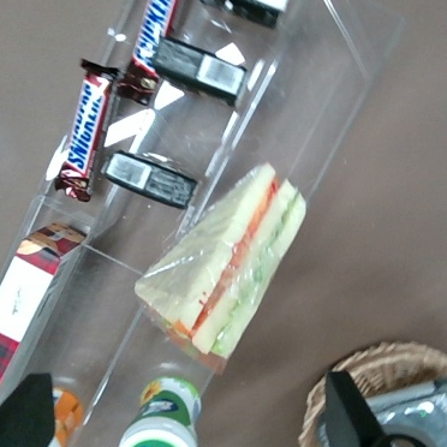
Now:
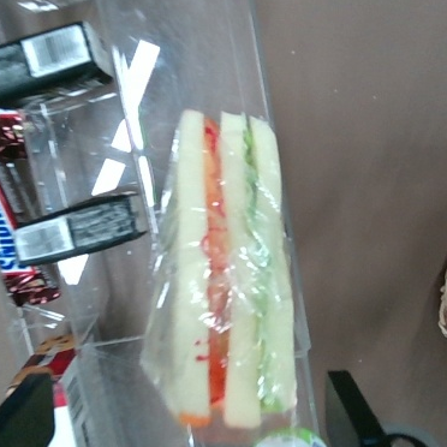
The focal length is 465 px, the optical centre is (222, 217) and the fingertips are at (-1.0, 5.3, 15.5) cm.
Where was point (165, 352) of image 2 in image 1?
[181, 287]
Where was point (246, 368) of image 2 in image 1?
[217, 322]
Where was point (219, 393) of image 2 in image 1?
[198, 324]
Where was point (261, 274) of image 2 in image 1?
[252, 283]
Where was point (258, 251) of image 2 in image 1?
[258, 271]
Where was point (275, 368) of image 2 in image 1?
[232, 332]
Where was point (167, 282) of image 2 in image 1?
[200, 253]
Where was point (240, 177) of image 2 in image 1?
[273, 224]
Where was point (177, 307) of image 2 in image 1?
[203, 269]
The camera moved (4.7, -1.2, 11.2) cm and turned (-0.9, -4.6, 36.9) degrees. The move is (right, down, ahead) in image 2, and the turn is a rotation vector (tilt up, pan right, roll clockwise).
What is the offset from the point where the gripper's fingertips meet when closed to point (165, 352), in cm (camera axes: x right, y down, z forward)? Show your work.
Match in image 1: (181, 287)
Lens distortion: small
With the camera's turn undone = (181, 287) rotated by (0.9, 4.6, -36.9) degrees = (264, 279)
Parallax in x = 264 - 165 = 99 px
Pixels from centre = 264 - 222 = 42 px
Depth = (focal length · move right - pixels from centre · move ahead) / parallax = (465 · 4.7 - 42 · 11.2) / 99 = (2185.5 - 470.4) / 99 = 1715.1 / 99 = 17.3 cm
Right of the camera = (x - centre x) · depth / focal length = (165 - 222) · 17.3 / 465 = -2.1 cm
Down from the camera = (y - centre y) · depth / focal length = (352 - 217) · 17.3 / 465 = 5.0 cm
Offset = (right, down, depth) - fingertips = (-2.1, 5.0, 17.3) - (-1.0, 5.3, 15.5) = (-1.1, -0.3, 1.8) cm
Would closing now pinch that exact spot? no
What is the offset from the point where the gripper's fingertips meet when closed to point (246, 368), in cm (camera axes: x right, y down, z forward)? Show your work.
Match in image 1: (217, 322)
Lens distortion: small
With the camera's turn undone = (217, 322) rotated by (0.9, 4.6, -36.9) degrees = (314, 286)
Parallax in y = 286 - 368 = -82 px
Pixels from centre = 286 - 217 = 69 px
Depth = (focal length · move down - pixels from centre · move ahead) / parallax = (465 · (-1.2) - 69 · 11.2) / (-82) = (-558 - 772.8) / (-82) = -1330.8 / (-82) = 16.2 cm
Right of the camera = (x - centre x) · depth / focal length = (246 - 222) · 16.2 / 465 = 0.8 cm
Down from the camera = (y - centre y) · depth / focal length = (368 - 217) · 16.2 / 465 = 5.3 cm
Offset = (right, down, depth) - fingertips = (0.8, 5.3, 16.2) - (-1.0, 5.3, 15.5) = (1.8, 0.0, 0.7) cm
Would closing now pinch that exact spot? maybe
